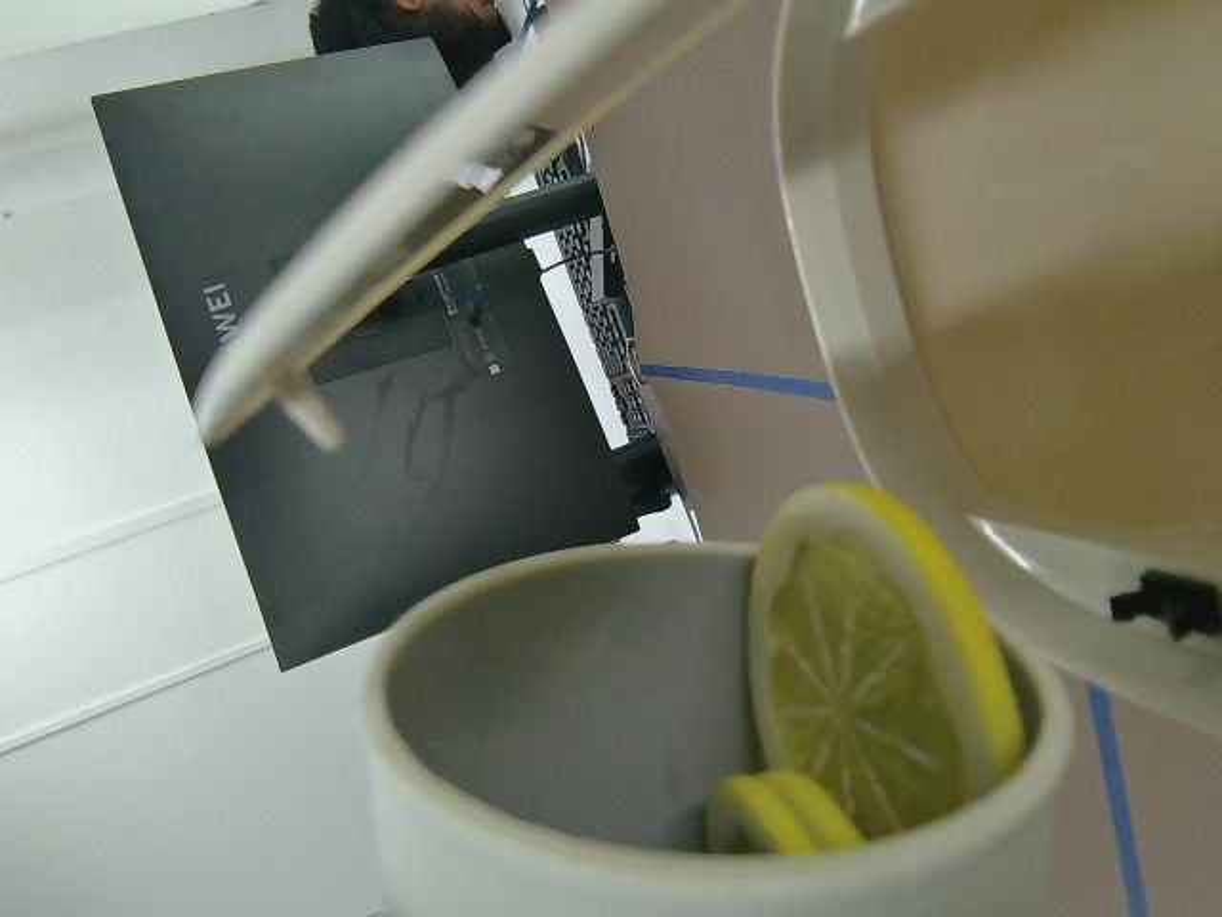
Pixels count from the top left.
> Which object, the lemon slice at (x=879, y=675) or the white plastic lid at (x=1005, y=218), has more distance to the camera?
The white plastic lid
